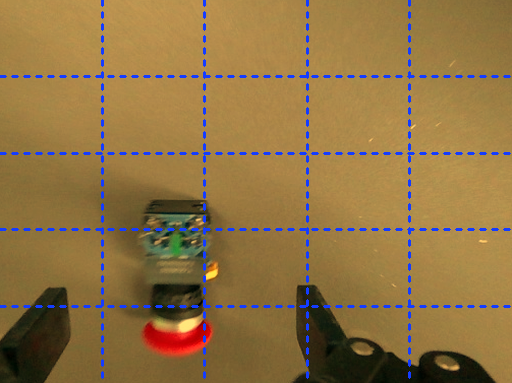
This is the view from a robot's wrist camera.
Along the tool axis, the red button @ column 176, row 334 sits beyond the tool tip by 5 cm.
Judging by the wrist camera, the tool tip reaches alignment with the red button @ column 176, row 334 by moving down.
